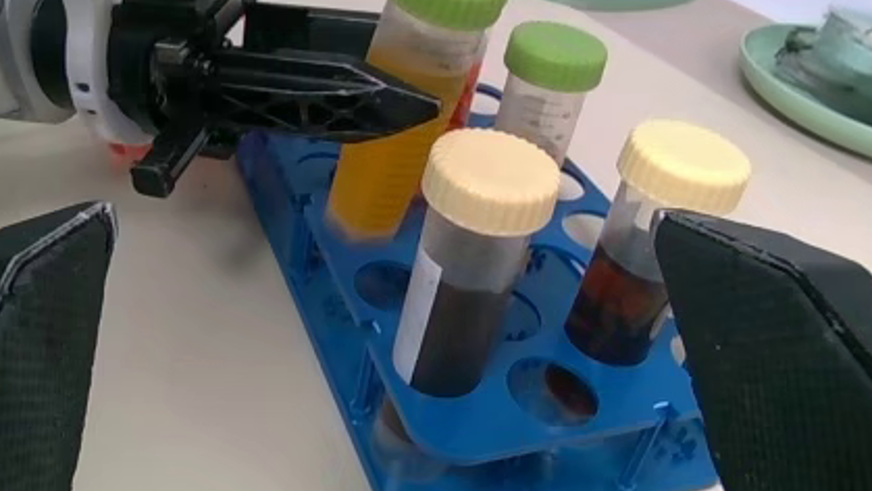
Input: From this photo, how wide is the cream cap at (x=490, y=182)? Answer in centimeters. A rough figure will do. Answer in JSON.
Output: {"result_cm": 3}
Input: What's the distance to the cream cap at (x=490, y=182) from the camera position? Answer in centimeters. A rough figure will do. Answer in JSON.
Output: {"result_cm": 20}
